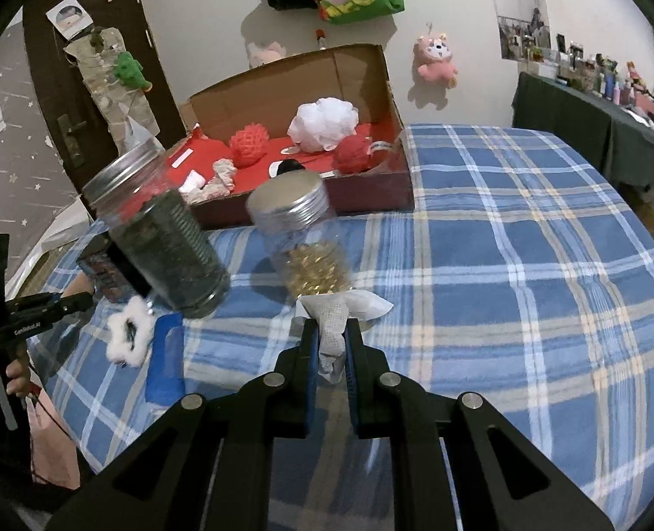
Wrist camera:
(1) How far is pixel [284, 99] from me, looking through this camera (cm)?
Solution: 38 centimeters
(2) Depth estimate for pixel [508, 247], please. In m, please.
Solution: 0.16 meters
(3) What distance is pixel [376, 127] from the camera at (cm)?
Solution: 37 centimeters
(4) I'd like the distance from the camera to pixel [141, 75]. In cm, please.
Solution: 81 centimeters
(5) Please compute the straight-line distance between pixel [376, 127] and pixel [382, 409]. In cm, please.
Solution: 40 centimeters
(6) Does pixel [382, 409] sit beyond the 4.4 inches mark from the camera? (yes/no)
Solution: No
